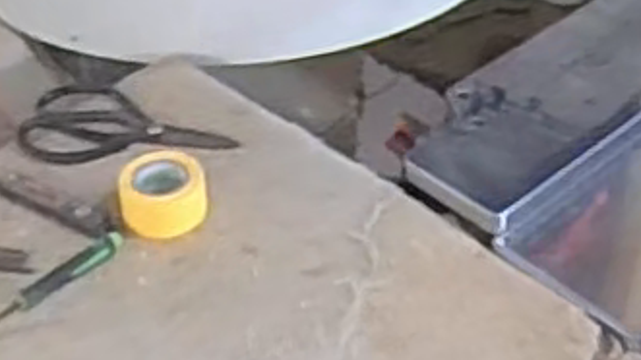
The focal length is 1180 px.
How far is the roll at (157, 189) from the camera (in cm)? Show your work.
Opposite edges: (116, 194), (208, 195)
Real size ≈ 7.2 cm
Size in pixels = √((208 − 116)² + (195 − 194)²) = 92 px
Depth = focal length × real size ÷ size in pixels = 1180 × 7.2 ÷ 92 = 92.3 cm
